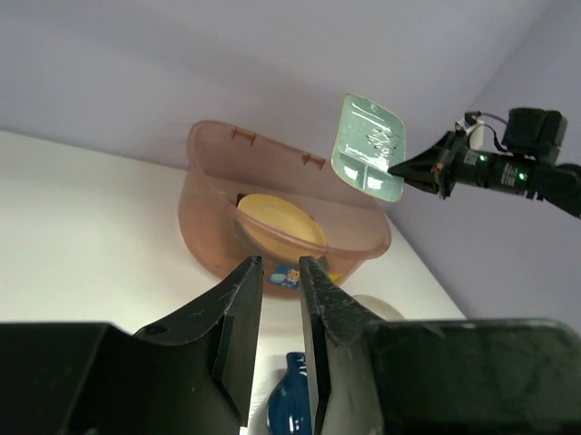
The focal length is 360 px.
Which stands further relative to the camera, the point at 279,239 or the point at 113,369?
the point at 279,239

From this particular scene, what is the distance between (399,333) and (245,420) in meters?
0.092

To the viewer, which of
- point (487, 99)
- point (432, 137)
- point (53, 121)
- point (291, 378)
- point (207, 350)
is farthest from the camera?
point (432, 137)

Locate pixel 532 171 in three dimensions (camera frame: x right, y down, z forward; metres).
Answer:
(0.325, -0.069, 0.477)

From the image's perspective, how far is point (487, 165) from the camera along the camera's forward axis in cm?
51.7

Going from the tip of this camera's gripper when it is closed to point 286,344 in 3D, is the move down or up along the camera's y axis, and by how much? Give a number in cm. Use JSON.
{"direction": "down", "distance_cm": 17.8}

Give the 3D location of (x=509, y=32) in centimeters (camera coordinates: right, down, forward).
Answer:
(52.7, -46.4, 85.4)

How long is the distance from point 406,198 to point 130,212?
2.693 feet

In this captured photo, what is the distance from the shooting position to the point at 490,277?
2.886 ft

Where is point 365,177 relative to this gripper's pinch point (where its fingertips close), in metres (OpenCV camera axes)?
(0.122, -0.089, 0.419)

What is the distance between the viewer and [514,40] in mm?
876

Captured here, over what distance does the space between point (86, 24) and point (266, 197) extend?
1.423 ft

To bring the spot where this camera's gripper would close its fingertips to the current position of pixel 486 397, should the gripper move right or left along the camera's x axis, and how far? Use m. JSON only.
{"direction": "right", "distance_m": 0.022}

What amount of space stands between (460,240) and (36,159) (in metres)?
0.974

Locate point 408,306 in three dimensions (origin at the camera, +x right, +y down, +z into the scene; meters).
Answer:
(0.263, 0.193, 0.811)

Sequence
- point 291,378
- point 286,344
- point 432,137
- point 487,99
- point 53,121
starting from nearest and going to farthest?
point 291,378, point 286,344, point 53,121, point 487,99, point 432,137

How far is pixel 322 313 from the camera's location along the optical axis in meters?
0.085

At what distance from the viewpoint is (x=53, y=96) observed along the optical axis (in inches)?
24.06

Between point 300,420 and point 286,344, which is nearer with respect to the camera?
point 300,420

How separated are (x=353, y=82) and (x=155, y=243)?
0.550 m

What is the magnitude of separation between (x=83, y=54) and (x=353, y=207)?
58.7cm

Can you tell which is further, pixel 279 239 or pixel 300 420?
pixel 279 239

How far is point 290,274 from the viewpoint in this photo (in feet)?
1.881

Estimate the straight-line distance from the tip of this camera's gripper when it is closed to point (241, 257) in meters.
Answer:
0.420

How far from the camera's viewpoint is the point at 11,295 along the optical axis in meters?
0.417

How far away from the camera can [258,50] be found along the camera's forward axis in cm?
68.0

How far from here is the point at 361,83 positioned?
0.811 meters
